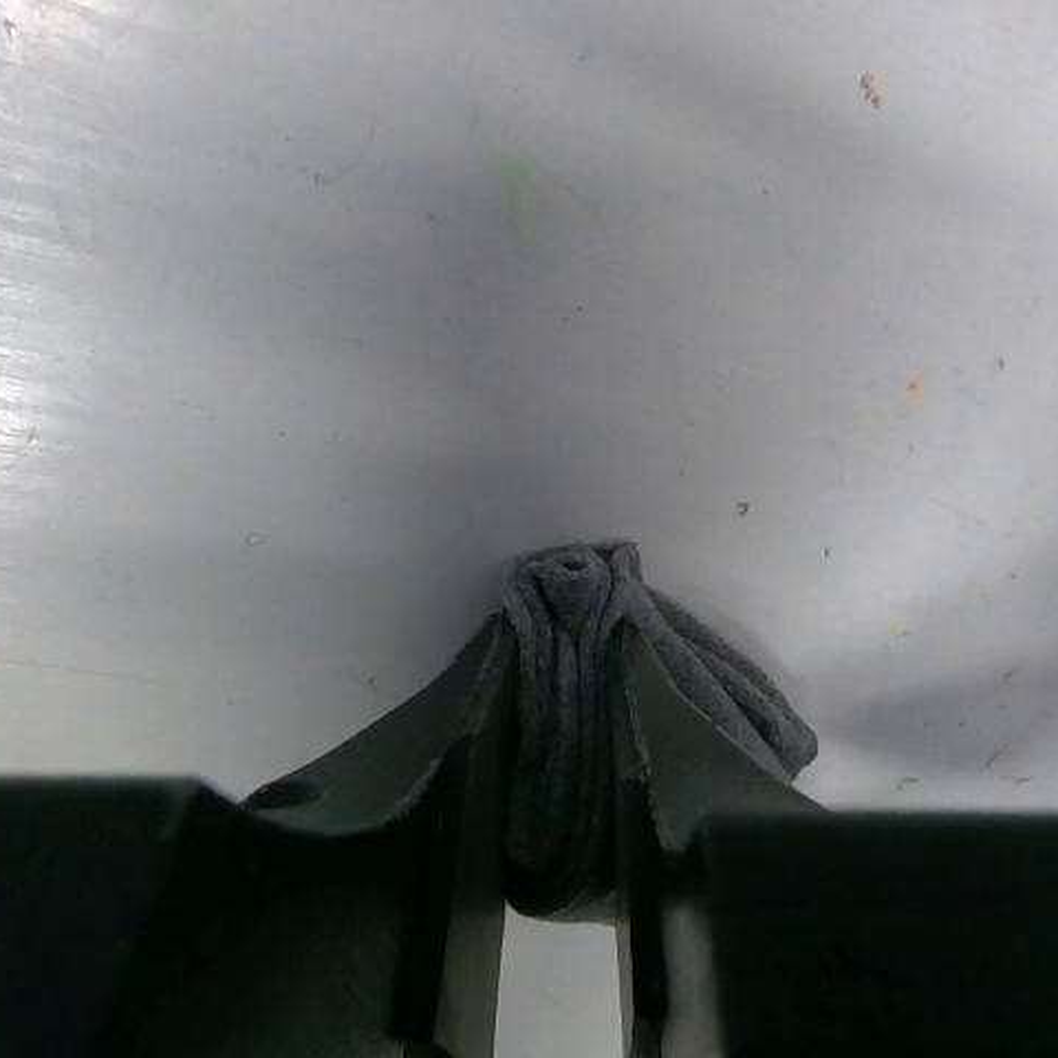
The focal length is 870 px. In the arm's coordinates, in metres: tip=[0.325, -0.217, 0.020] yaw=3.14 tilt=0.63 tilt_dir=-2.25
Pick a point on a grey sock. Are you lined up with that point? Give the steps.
Grey sock: pixel (569, 594)
Where the gripper would land, going straight down: (568, 637)
Gap right in the picture ≈ 0.002 m
Gap up in the picture ≈ 0.006 m
Picture right, in the arm's axes = (cos(yaw), sin(yaw)) = (cos(3.14), sin(3.14)) = (-1.000, 0.002)
Picture up, in the arm's axes = (-sin(yaw), cos(yaw)) = (-0.002, -1.000)
Move = gap right × picture right + gap up × picture up = 0.002 × (-1.000, 0.002) + 0.006 × (-0.002, -1.000) = (-0.002, -0.006) m
New position = tip + move = (0.325, -0.217) + (-0.002, -0.006) = (0.323, -0.223) m
Distance to move = √((-0.002)² + (-0.006)²) = 0.006 m
Lined up (within 0.02 m)? 0.006 < 0.02, so yes
